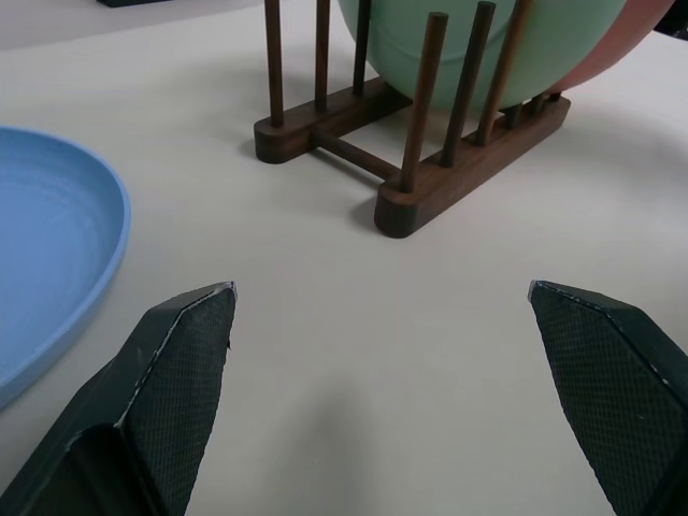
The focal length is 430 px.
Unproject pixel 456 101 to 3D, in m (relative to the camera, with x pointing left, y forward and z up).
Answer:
(-0.056, 0.210, 0.079)

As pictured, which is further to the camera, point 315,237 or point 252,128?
point 252,128

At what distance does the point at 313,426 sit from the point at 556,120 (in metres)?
0.287

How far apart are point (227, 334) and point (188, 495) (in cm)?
3.5

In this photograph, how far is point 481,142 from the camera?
24.9 cm

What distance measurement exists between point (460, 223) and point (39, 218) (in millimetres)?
200

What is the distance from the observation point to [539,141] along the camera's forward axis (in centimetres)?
29.8

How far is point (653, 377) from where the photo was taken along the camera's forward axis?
6.3 centimetres

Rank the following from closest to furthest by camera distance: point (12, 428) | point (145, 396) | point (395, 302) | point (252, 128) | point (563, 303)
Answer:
point (145, 396) → point (563, 303) → point (12, 428) → point (395, 302) → point (252, 128)

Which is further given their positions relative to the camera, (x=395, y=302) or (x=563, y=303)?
(x=395, y=302)

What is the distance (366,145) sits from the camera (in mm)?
284

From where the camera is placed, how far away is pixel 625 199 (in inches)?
9.79

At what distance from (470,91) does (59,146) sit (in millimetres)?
205

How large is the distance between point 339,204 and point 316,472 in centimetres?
14.0

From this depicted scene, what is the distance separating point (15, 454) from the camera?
4.54 inches

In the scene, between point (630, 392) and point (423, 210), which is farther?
point (423, 210)

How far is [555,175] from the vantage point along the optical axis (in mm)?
265

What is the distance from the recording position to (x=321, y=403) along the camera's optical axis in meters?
0.136

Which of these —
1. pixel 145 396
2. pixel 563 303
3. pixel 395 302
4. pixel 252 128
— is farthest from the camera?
pixel 252 128

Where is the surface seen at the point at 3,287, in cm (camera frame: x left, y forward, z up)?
(12.9, 15.8, -1.1)

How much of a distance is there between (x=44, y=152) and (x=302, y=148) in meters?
0.137

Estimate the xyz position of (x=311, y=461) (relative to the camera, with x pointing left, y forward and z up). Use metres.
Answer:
(0.009, 0.122, -0.059)

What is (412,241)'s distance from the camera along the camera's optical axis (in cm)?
20.7
